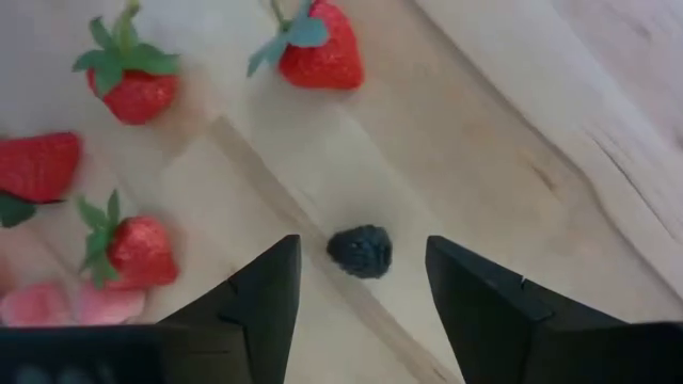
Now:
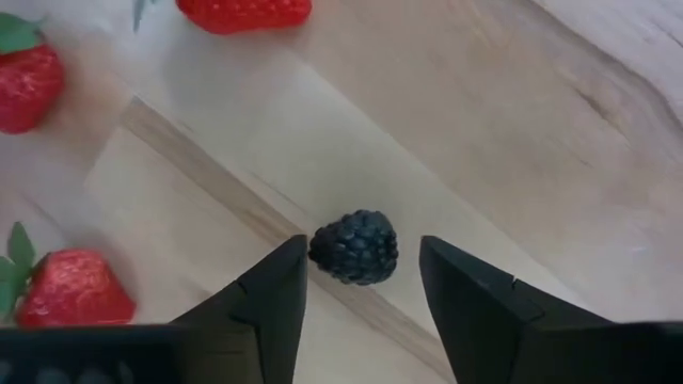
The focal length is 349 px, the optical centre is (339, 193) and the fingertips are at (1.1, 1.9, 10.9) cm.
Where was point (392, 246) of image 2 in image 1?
[389, 254]
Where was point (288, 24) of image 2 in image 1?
[346, 88]
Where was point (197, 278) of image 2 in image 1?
[232, 256]
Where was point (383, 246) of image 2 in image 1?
[383, 252]
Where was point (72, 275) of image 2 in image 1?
[148, 235]
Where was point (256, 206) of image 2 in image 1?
[293, 209]
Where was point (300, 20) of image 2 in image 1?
[354, 88]
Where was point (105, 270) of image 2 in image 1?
[166, 238]
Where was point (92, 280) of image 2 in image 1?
[160, 242]
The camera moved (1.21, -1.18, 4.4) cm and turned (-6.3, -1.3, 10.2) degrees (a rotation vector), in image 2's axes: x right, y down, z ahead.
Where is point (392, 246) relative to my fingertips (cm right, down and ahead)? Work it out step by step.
Same point in image 1: (389, 254)
Lens distortion: small
With the camera's turn undone = (389, 254) rotated by (6.3, 1.3, -10.2) degrees = (403, 205)
Disparity in y = 205 - 246 = -41 px
Pixels from centre = 205 - 193 = 12 px
Depth = (focal length · move down - pixels from centre · move ahead) / disparity = (349 · (-1.18) - 12 · 4.4) / (-41) = (-411.82 - 52.8) / (-41) = -464.62 / (-41) = 11.3 cm
Right of the camera = (x - centre x) · depth / focal length = (392 - 339) · 11.3 / 349 = 1.7 cm
Down from the camera = (y - centre y) · depth / focal length = (246 - 193) · 11.3 / 349 = 1.7 cm
From the fingertips = (right, down, depth) - fingertips = (1.7, 1.7, 11.3) - (1.1, 1.9, 10.9) = (0.6, -0.2, 0.4) cm
Between the fingers? yes
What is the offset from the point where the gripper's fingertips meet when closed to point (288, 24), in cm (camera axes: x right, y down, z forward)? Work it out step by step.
Same point in image 1: (346, 88)
Lens distortion: small
With the camera's turn undone = (346, 88) rotated by (6.3, 1.3, -10.2) degrees = (331, 44)
Disparity in x = 331 - 288 = 43 px
Pixels from centre = 331 - 339 = -8 px
Depth = (focal length · move right - pixels from centre · move ahead) / disparity = (349 · 1.21 - (-8) · 4.4) / 43 = (422.29 - (-35.2)) / 43 = 457.49 / 43 = 10.6 cm
Right of the camera = (x - centre x) · depth / focal length = (288 - 339) · 10.6 / 349 = -1.5 cm
Down from the camera = (y - centre y) · depth / focal length = (24 - 193) · 10.6 / 349 = -5.1 cm
From the fingertips = (right, down, depth) - fingertips = (-1.5, -5.1, 10.6) - (1.1, 1.9, 10.9) = (-2.6, -7.0, -0.3) cm
Between the fingers? no
